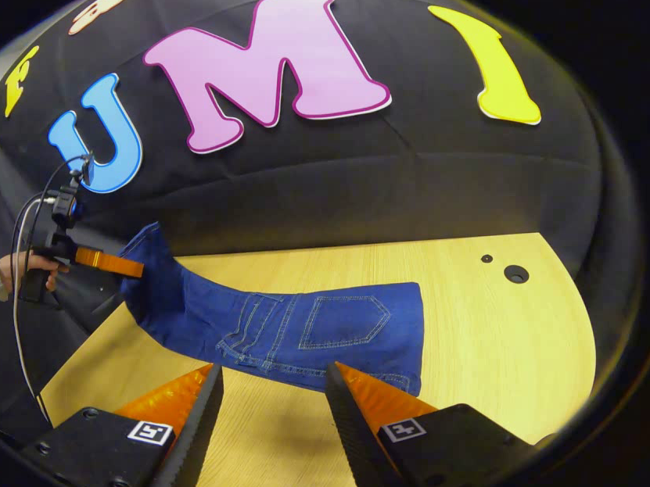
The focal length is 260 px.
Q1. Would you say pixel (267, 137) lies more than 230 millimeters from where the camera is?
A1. yes

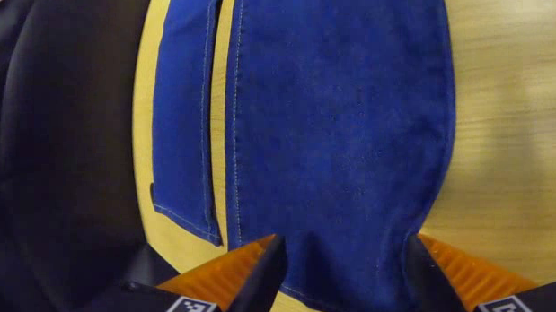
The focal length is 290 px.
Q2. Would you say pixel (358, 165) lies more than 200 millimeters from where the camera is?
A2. no

